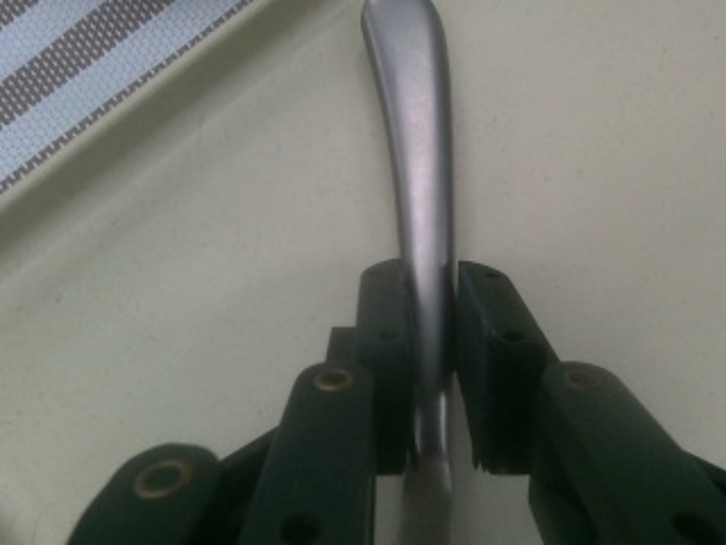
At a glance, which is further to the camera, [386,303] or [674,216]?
[674,216]

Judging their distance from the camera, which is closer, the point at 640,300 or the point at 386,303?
the point at 386,303

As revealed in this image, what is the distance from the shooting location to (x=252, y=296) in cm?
11.9

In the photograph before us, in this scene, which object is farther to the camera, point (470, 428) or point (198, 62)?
point (198, 62)

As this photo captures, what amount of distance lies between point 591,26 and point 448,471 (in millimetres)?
117

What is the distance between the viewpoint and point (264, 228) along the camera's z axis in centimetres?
12.0

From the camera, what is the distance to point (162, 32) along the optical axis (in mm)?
131

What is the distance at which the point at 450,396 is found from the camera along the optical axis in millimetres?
94

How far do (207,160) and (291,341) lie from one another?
0.161ft

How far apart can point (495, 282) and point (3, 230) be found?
0.109 metres

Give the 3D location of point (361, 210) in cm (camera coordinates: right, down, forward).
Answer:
(0.0, -1.5, 12.1)

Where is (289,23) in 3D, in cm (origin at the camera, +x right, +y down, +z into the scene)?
(-1.8, -6.1, 12.2)

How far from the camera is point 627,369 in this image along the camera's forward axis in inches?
4.59

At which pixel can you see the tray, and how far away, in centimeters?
(640,171), 12.2 centimeters

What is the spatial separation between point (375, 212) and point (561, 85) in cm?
5.9

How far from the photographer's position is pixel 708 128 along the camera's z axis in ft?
0.406

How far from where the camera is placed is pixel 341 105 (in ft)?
0.407

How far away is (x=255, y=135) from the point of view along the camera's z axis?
12.3 centimetres
